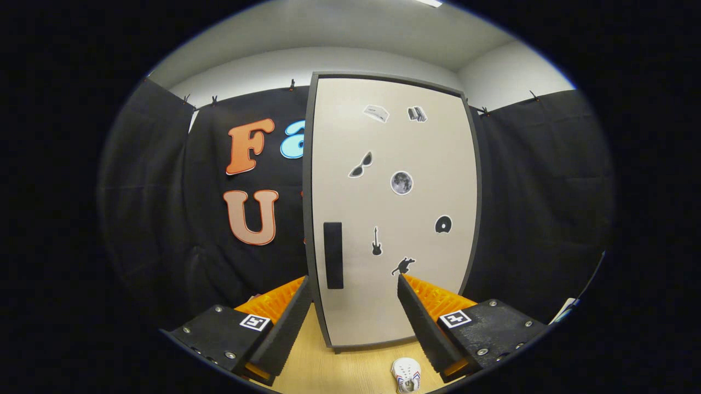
Where along the depth axis is the point near (394, 208), counting from the camera? No need to be exact.
Answer: ~33 centimetres
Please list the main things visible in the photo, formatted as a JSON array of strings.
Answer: ["pale door panel with a dark frame", "dark vertical handle", "stickers", "large colourful letters", "black curtains", "white shoe", "gripper fingers", "black and white markers"]
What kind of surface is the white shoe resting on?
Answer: A light, wood-coloured surface.
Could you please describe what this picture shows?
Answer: A gripper with two orange and black fingers faces a pale, dark-framed door panel decorated with stickers, with black curtains and large colourful letters behind it and a white shoe below.
